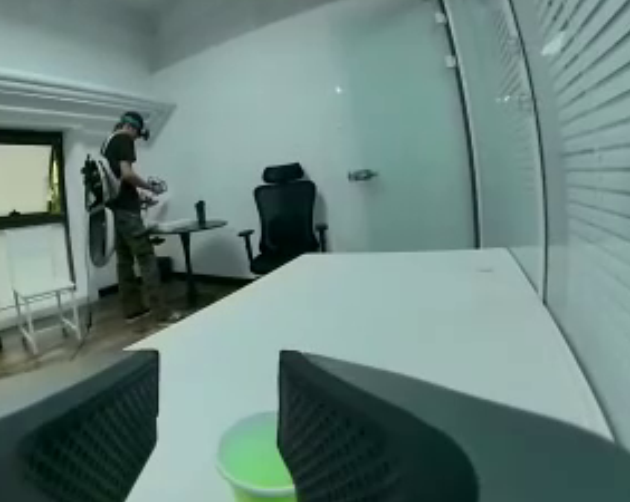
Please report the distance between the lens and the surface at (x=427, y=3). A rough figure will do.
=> 231 centimeters.
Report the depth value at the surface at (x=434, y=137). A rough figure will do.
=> 256 centimeters.
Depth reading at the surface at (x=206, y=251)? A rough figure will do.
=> 365 centimeters.
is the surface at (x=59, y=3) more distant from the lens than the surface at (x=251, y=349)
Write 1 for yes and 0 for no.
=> 1
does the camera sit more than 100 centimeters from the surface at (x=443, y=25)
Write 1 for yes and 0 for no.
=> 1
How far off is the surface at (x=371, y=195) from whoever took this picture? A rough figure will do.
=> 283 centimeters.
